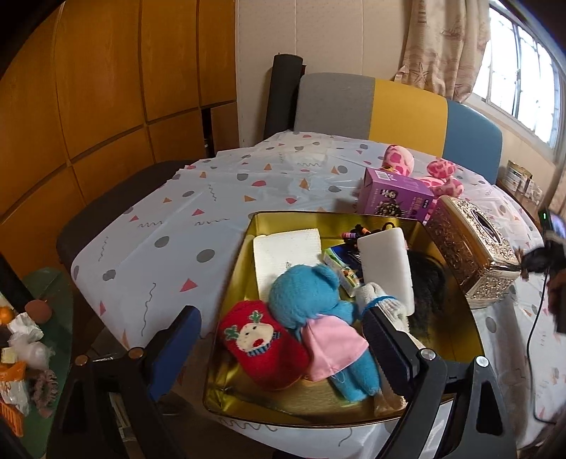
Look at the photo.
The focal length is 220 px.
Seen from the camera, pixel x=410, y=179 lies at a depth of 31.9 cm.
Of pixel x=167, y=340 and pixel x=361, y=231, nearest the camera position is pixel x=167, y=340.
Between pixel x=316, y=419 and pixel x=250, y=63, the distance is 163.4 cm.
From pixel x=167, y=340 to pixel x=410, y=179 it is 39.9 cm.
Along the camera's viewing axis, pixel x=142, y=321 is 23.6 cm out.
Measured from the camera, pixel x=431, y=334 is 21.5 cm away.
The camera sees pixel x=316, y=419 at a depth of 15.8 cm.
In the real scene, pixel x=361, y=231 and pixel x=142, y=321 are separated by 31.7 cm, point to point.
